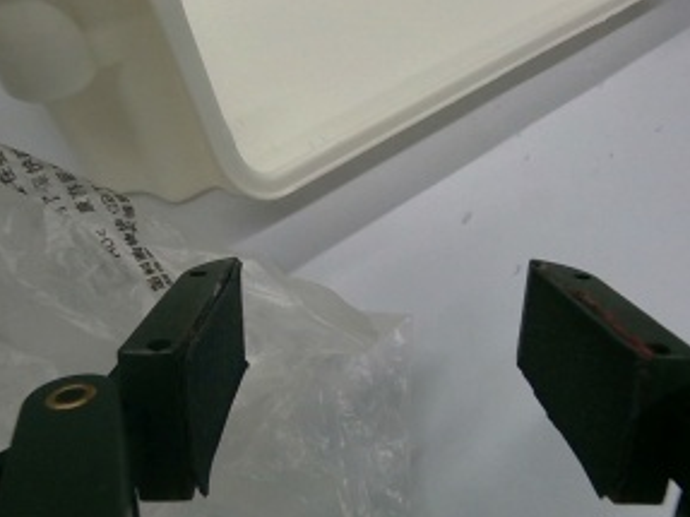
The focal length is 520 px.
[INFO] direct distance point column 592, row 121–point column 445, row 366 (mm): 114
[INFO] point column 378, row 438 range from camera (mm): 123
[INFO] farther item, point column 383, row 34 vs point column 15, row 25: point column 383, row 34
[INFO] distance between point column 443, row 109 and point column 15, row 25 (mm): 135
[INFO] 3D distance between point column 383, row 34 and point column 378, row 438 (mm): 161
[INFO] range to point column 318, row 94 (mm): 191
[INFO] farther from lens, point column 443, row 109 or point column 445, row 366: point column 443, row 109
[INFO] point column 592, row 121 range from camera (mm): 190
